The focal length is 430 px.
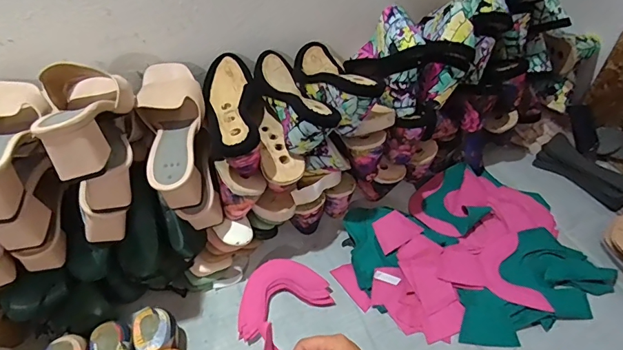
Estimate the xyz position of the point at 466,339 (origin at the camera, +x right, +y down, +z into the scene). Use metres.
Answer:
(0.214, 0.228, 0.590)

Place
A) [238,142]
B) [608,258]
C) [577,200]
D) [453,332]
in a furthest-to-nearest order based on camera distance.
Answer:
[577,200]
[608,258]
[453,332]
[238,142]

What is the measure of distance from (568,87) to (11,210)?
2.858 ft

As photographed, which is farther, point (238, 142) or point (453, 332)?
point (453, 332)

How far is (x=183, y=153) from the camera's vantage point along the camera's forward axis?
540 mm

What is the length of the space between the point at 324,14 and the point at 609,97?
1.719 ft

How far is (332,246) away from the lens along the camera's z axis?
69.8 cm

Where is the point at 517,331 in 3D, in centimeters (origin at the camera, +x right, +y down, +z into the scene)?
(28.9, 21.8, 59.7)

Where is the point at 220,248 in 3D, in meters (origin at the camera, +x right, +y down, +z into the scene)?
(-0.141, 0.113, 0.657)

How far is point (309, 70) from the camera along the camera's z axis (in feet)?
2.226

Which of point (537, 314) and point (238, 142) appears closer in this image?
point (238, 142)

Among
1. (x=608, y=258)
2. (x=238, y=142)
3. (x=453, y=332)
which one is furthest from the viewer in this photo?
(x=608, y=258)

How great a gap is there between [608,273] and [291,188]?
1.617ft

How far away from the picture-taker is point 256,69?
26.47 inches

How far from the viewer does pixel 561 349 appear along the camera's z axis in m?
0.576

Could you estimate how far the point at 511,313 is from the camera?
0.602 metres

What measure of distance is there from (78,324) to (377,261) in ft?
1.406

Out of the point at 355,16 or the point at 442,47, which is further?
the point at 355,16

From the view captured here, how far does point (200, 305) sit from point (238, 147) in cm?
27.1

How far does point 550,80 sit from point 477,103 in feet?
0.613

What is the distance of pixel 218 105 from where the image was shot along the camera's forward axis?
2.119 ft

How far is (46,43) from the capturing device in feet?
1.833

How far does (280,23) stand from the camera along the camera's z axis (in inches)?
26.66
